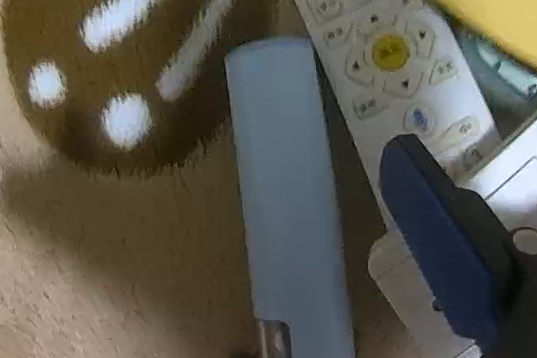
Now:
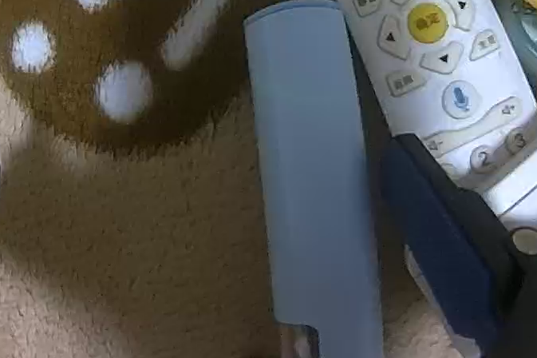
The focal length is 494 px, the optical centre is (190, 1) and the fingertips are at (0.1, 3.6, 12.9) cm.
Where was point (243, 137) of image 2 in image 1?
[228, 158]
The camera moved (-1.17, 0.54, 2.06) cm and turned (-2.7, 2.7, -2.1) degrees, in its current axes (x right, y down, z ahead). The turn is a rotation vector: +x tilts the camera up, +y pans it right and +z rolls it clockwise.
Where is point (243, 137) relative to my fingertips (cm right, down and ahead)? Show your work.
In image 1: (228, 158)
Lens distortion: small
With the camera's turn undone = (228, 158) rotated by (2.7, -2.7, 2.1) degrees = (199, 133)
Disparity in x = 199 - 243 = -44 px
Pixels from centre = 199 - 190 = 9 px
Depth = (focal length · move right - pixels from centre · move ahead) / disparity = (494 · (-1.17) - 9 · 2.06) / (-44) = (-577.98 - 18.54) / (-44) = -596.52 / (-44) = 13.6 cm
Right of the camera = (x - centre x) · depth / focal length = (243 - 190) · 13.6 / 494 = 1.5 cm
Down from the camera = (y - centre y) · depth / focal length = (137 - 1) · 13.6 / 494 = 3.7 cm
From the fingertips = (right, down, depth) - fingertips = (1.5, 3.7, 13.6) - (0.1, 3.6, 12.9) = (1.4, 0.1, 0.7) cm
Would the fingertips close on that exact spot? maybe
